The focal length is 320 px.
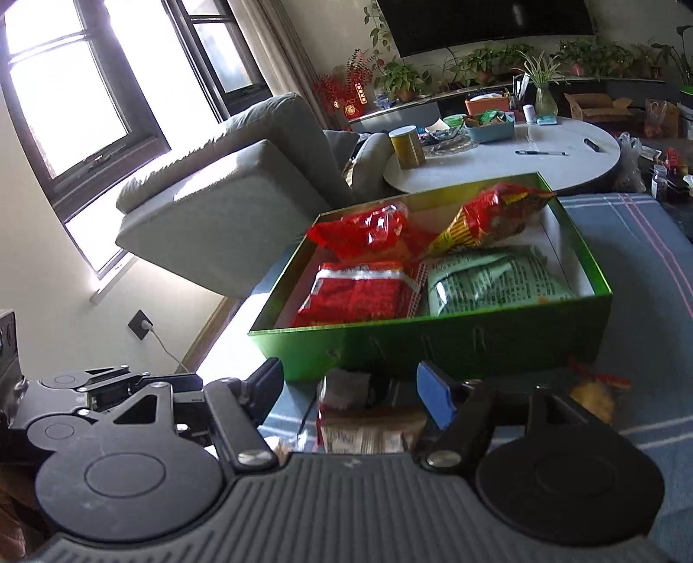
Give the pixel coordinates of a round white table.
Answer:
(519, 166)

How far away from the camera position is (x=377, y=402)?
0.227 meters

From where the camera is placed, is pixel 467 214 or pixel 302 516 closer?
pixel 302 516

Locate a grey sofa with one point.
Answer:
(243, 190)

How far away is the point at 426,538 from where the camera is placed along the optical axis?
3.6 centimetres

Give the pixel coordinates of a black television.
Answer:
(489, 21)

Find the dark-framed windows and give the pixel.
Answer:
(87, 108)

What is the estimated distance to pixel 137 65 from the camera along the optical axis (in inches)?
39.68

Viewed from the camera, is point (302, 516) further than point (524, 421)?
No

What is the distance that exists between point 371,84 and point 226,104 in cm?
103.8

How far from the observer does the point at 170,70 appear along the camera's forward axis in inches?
47.85

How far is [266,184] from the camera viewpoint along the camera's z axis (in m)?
0.494

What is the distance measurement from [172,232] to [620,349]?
75.9 cm

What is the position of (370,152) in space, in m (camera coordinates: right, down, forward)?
(0.060, -0.384, 0.855)

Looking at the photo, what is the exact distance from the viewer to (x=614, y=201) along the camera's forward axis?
287mm

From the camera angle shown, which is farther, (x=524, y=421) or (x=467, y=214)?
(x=467, y=214)

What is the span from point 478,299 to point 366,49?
236.3 cm

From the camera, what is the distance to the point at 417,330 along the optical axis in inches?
7.71

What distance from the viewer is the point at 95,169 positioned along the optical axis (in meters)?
0.864

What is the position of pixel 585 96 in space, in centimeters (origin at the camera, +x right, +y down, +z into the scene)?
(156.2, -126.8, 140.7)

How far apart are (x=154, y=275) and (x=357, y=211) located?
39.89 inches
